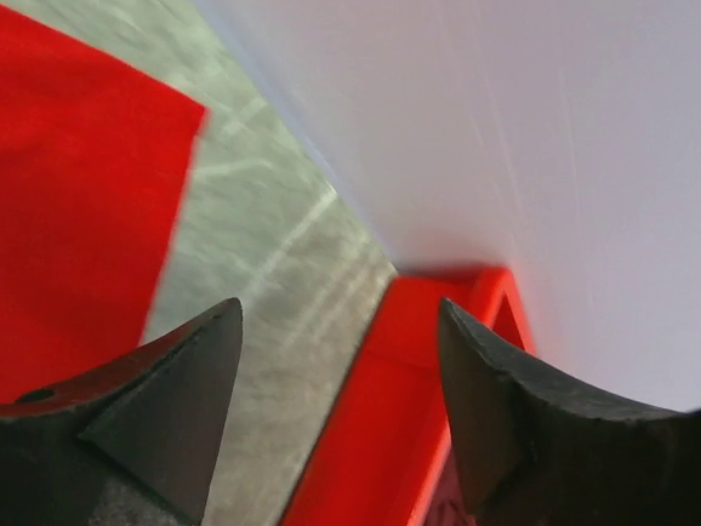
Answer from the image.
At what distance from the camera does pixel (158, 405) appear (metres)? That's 0.088 metres.
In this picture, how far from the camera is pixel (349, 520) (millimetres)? Approximately 247 millimetres.
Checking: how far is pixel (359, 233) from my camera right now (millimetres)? Around 283 millimetres.
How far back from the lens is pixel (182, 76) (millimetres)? Estimated at 171 millimetres.
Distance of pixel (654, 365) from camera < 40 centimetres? Yes
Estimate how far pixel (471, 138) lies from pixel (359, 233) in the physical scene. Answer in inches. ~4.2 inches
